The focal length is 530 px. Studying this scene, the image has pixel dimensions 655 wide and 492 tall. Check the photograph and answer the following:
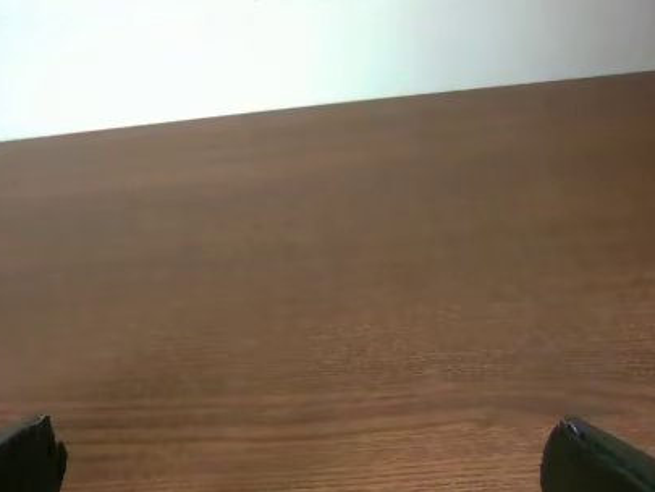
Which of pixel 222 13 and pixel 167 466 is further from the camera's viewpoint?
pixel 222 13

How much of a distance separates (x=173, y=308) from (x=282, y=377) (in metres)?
0.097

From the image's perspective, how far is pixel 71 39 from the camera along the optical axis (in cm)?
52.9

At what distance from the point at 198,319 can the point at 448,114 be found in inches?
13.68

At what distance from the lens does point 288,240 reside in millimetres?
391

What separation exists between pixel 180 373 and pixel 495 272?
8.17 inches

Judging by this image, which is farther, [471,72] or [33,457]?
[471,72]

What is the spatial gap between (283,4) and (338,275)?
0.318 metres

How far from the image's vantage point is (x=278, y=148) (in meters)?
0.514

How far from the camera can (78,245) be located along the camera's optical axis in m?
0.406

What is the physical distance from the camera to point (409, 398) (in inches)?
10.73

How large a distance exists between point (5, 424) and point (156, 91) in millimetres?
398

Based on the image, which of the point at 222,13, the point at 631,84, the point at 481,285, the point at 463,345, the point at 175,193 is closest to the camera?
the point at 463,345

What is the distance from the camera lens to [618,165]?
44.0 centimetres

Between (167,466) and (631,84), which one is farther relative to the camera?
(631,84)

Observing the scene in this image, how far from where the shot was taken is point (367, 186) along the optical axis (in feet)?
1.451

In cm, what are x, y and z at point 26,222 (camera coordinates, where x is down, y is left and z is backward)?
(-2.0, 26.2, -44.1)

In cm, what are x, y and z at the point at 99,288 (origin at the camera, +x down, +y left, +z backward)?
(3.0, 16.1, -36.2)

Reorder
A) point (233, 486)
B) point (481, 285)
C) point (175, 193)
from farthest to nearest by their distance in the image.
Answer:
point (175, 193)
point (481, 285)
point (233, 486)

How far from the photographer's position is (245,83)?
0.571 m

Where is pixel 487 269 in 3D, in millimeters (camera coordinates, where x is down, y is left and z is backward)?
(15, -104, -349)

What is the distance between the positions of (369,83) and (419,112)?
7.0 cm

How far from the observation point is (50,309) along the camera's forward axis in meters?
0.348
